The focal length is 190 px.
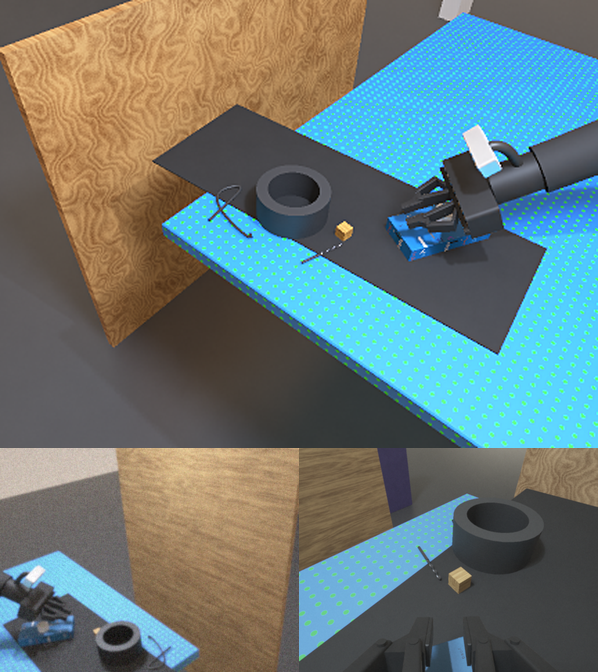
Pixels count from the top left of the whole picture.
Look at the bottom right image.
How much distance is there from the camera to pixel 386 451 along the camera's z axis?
140.5 cm

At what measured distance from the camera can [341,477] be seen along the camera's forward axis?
1.746 feet

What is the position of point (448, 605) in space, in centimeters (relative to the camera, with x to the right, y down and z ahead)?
(0.0, 4.7, 19.0)

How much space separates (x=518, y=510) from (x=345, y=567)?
23.2 centimetres

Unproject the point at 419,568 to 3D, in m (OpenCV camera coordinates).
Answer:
(-0.036, 0.011, 0.233)

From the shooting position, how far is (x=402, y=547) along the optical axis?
0.866 feet

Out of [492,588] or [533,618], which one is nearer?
[533,618]

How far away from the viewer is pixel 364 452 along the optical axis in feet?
1.791

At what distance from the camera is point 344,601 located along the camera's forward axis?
0.194m

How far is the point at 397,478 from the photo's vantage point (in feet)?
5.170

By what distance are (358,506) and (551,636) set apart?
2.066 ft

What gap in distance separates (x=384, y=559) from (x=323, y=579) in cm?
7.1

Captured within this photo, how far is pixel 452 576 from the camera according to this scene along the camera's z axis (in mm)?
196

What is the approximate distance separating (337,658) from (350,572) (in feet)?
0.336

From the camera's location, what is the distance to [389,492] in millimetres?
1584

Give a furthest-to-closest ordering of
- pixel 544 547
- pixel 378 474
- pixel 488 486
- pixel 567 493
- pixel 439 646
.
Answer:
pixel 488 486 → pixel 378 474 → pixel 567 493 → pixel 544 547 → pixel 439 646

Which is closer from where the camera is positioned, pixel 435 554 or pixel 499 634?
pixel 499 634
